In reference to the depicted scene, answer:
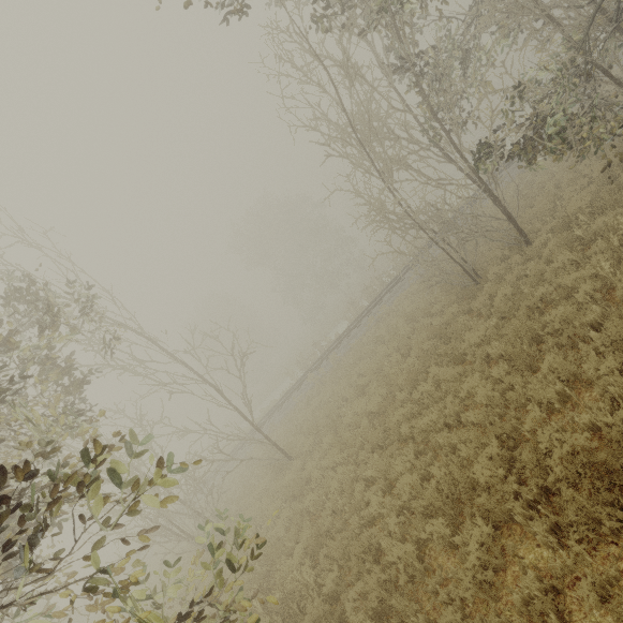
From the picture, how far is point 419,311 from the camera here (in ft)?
45.7

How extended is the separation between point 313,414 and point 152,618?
48.1ft

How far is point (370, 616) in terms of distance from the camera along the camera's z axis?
17.5 ft

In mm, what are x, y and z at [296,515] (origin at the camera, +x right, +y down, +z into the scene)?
(-408, 5841, 9622)

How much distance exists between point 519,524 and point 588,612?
130cm

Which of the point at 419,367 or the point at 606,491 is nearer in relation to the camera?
the point at 606,491

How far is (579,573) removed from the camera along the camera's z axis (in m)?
3.48

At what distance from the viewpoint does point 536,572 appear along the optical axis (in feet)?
13.4

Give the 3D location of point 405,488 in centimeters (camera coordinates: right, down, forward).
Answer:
(185, 345, 648)

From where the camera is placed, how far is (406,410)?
8.65 meters

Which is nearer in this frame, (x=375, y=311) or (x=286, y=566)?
(x=286, y=566)

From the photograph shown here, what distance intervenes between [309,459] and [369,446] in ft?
12.7

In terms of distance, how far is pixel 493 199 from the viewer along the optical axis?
11188 millimetres

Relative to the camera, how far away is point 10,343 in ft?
18.6

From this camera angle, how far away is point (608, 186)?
31.2 feet

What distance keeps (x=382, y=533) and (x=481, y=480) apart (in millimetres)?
2472

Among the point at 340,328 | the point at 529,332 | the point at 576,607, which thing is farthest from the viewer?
the point at 340,328

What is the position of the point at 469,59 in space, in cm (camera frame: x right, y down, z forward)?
(460, -728, 1006)

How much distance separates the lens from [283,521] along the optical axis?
10273mm

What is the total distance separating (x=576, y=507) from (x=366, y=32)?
9.15 metres

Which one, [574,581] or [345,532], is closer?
[574,581]

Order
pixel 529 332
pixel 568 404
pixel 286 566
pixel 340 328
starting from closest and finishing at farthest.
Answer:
1. pixel 568 404
2. pixel 529 332
3. pixel 286 566
4. pixel 340 328

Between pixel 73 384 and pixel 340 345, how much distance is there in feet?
52.6
